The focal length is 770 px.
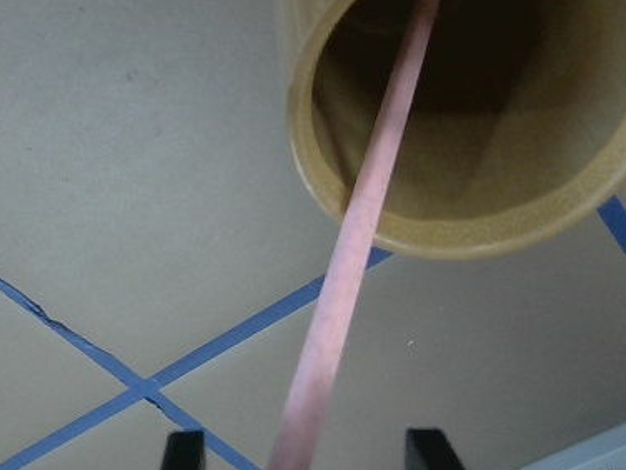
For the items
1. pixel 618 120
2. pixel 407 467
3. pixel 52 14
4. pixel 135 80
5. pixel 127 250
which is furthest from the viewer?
pixel 127 250

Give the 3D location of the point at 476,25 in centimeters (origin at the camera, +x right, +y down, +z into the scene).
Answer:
(5.3, -6.8, 25.3)

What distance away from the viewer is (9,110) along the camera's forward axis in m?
0.296

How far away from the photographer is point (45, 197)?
323 millimetres

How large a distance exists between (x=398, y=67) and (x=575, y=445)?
0.333 meters

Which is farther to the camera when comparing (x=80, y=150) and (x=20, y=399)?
(x=20, y=399)

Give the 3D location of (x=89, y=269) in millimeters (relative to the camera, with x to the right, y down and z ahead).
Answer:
(-103, 16, 350)

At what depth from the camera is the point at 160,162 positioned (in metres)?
0.318

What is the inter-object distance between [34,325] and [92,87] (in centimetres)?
13.7

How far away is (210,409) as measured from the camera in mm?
417

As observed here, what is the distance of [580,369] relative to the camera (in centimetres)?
41.7

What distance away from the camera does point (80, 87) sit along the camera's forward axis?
293 millimetres

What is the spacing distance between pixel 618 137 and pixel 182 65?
169 mm

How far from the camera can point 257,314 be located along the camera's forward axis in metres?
0.376

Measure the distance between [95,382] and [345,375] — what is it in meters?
0.130

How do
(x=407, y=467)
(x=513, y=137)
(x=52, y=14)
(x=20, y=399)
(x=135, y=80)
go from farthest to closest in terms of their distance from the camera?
(x=20, y=399)
(x=135, y=80)
(x=52, y=14)
(x=513, y=137)
(x=407, y=467)

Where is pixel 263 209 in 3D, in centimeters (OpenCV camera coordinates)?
(-2.2, -1.1, 33.6)

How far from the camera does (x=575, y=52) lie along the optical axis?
20.2 centimetres

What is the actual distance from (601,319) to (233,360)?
0.184 meters

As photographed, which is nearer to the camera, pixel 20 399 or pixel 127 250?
pixel 127 250

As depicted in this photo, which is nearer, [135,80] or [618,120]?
[618,120]

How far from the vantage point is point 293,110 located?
16.4 centimetres

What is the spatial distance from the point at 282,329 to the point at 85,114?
0.147 meters
